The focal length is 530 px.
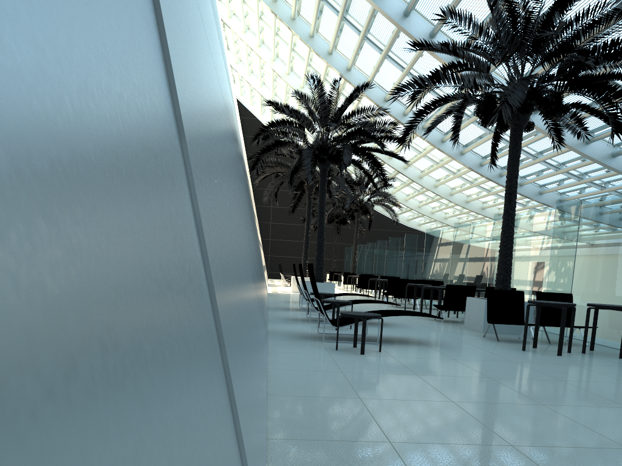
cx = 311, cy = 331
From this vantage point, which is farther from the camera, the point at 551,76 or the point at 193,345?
the point at 551,76

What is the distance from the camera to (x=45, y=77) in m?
0.62

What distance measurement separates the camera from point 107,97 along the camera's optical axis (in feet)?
2.96

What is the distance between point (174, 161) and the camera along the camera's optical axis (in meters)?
1.57

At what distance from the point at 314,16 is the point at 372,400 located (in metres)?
19.0

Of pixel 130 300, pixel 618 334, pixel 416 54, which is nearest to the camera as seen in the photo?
pixel 130 300

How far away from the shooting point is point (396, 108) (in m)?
21.5

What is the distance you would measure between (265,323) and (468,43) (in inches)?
303

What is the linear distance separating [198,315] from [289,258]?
39.5 m

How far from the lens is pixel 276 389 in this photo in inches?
186

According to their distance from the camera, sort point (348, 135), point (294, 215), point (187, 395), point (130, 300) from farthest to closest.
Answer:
point (294, 215)
point (348, 135)
point (187, 395)
point (130, 300)

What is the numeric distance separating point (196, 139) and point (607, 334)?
913cm

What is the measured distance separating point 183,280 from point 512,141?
10784 mm

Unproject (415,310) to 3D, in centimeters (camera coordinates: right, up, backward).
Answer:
(308, 62, -1558)

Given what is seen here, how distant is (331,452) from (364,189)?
2046cm

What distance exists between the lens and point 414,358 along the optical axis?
270 inches

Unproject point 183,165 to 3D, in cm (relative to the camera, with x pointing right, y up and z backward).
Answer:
(-42, 55, -175)

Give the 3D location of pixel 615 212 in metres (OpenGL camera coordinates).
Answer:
(5.30, 2.07, -9.23)

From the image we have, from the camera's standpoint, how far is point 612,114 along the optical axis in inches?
360

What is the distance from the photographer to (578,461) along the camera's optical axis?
3.27 metres

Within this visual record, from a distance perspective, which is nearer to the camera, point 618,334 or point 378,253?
point 618,334

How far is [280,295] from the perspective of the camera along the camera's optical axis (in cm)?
1948
